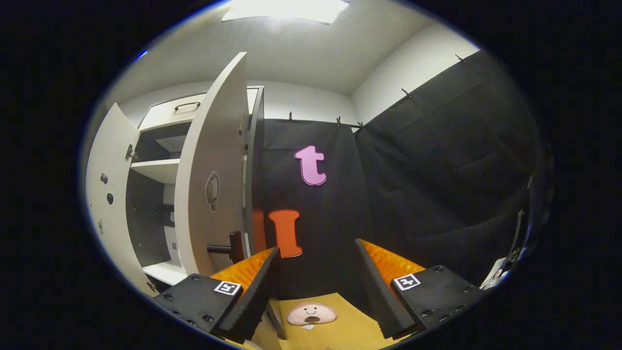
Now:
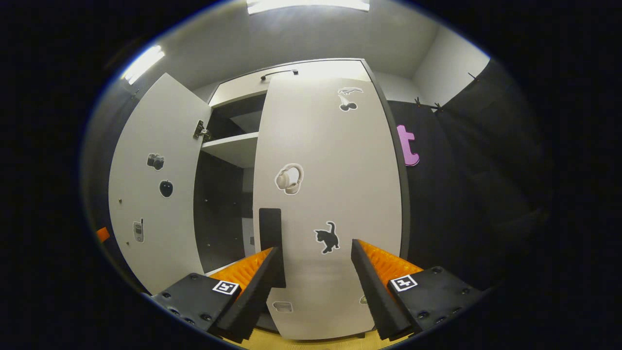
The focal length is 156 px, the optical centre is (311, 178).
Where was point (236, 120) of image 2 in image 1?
[160, 142]
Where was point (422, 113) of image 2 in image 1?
[339, 133]
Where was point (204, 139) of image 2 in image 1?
[132, 159]
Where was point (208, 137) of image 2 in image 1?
[136, 158]
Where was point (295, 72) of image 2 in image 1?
[199, 103]
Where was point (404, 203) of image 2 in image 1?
[244, 223]
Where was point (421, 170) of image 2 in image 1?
[327, 189]
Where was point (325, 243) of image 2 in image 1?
hidden
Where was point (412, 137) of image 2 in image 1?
[321, 157]
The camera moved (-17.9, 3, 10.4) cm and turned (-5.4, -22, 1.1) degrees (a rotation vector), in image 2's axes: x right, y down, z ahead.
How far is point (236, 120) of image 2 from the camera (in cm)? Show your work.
In image 1: (160, 142)
Lens distortion: too large to triangulate
Estimated depth ≈ 50.5 cm
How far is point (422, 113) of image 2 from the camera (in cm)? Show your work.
In image 1: (339, 133)
Lens distortion: too large to triangulate
Estimated depth ≈ 78.3 cm
